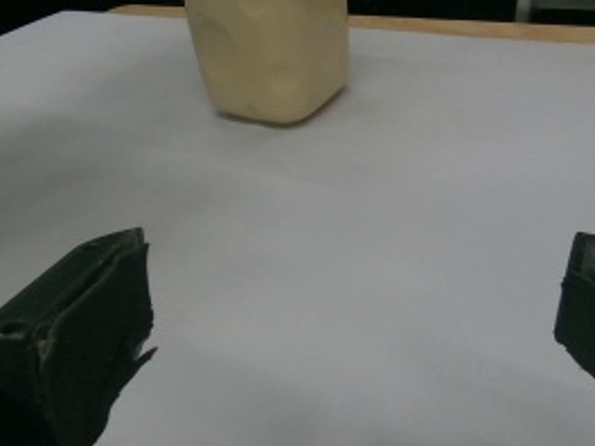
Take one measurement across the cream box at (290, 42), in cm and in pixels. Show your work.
True size ≈ 10.0 cm
Edge pixels: (192, 42), (348, 42)
Size in pixels = 348 − 192 = 156 px
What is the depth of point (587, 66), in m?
0.335
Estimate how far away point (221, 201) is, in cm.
26.6
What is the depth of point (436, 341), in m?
0.181
